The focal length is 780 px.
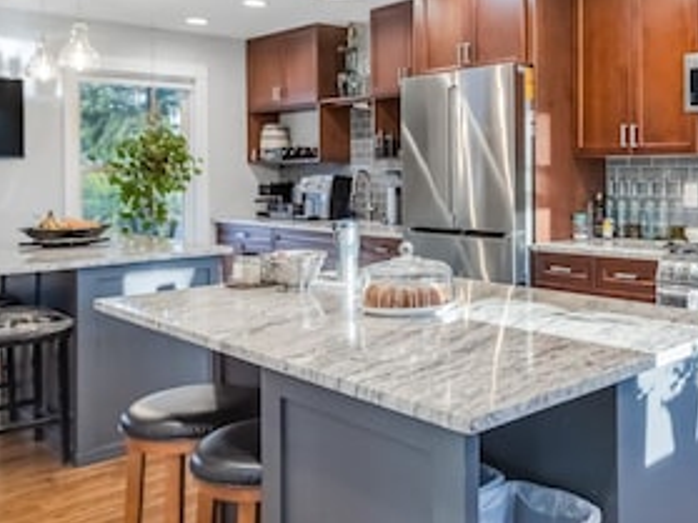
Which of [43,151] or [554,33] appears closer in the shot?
[554,33]

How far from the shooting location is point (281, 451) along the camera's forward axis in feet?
5.87

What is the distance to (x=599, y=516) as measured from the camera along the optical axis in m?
1.57

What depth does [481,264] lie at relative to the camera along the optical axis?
403 cm

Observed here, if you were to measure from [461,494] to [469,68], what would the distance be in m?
3.07

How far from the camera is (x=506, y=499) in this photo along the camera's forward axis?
1749mm

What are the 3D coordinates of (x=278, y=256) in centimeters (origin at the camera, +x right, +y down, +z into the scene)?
(-20, -3, 255)

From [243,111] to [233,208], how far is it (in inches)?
32.7

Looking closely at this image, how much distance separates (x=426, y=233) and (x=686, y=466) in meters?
2.70

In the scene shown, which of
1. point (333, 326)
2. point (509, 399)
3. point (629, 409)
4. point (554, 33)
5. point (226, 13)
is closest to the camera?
point (509, 399)

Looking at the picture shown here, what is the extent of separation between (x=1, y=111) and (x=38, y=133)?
0.30 m

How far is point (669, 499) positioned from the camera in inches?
66.9

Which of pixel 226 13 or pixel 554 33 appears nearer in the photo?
pixel 554 33

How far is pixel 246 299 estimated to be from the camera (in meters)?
2.39

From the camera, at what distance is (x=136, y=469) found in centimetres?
236

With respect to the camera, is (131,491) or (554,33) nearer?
(131,491)

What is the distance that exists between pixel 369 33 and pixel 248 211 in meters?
1.99

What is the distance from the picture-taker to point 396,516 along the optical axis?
4.90ft

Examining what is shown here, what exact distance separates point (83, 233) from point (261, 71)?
2.62 metres

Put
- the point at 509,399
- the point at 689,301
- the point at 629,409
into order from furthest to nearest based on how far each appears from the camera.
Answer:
the point at 689,301
the point at 629,409
the point at 509,399

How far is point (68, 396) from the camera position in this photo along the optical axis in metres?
3.92

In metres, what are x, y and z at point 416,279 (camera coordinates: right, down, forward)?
(0.19, 0.04, 2.13)

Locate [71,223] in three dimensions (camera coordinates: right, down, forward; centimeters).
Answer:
(-138, -23, 448)
